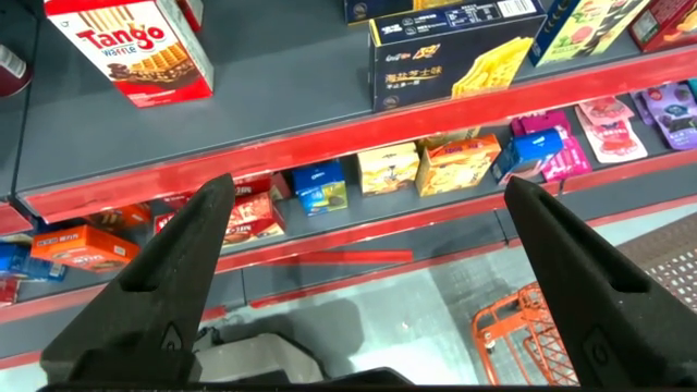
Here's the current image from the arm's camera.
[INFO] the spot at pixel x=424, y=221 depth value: 79.9 centimetres.
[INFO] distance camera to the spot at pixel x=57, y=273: 72.5 centimetres.
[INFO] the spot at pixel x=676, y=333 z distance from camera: 6.8 centimetres.
